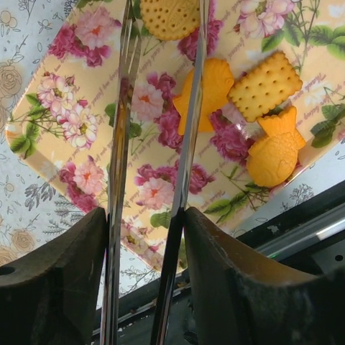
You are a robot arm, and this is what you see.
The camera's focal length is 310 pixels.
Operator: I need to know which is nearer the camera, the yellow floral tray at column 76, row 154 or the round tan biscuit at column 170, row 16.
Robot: The round tan biscuit.
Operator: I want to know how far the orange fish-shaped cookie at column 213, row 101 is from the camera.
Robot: 23.6cm.
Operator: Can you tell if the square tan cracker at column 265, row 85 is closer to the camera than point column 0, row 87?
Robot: Yes.
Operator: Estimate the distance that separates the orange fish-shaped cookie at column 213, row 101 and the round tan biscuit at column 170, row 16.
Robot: 6.8cm.
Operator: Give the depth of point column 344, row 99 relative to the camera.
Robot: 24.1cm.
